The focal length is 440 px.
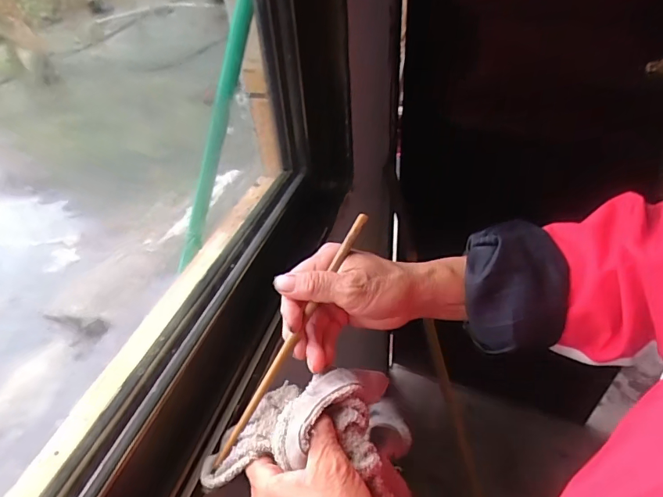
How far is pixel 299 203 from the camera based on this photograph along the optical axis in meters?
0.634

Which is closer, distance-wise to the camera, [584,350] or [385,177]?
[584,350]

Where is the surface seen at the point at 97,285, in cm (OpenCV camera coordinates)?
(-119.8, 19.0, 225.1)

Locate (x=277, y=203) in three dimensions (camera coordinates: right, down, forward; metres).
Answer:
(-0.059, -0.048, 0.475)

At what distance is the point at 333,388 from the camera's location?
0.305 m

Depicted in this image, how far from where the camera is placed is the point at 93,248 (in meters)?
2.550

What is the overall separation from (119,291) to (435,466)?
1.642 m

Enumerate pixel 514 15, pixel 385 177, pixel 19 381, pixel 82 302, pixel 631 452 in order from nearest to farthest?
pixel 631 452, pixel 514 15, pixel 385 177, pixel 19 381, pixel 82 302

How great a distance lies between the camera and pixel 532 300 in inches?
13.02

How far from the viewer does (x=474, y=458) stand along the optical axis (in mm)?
1299

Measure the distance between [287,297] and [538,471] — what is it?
1.248 meters

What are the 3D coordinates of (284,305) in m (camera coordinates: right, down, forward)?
(-0.035, 0.043, 0.327)

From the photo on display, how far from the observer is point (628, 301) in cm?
33.7

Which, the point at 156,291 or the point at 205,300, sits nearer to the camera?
the point at 205,300

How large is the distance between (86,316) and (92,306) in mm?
53

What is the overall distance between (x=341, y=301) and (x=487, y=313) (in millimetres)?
113

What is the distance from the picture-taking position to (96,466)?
0.275m

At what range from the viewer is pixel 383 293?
1.052 feet

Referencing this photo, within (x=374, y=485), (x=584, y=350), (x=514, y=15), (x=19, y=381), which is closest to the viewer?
(x=374, y=485)

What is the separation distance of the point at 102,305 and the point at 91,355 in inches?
9.51

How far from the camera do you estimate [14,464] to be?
1445mm

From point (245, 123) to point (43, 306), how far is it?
2080mm

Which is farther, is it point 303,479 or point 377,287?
point 377,287
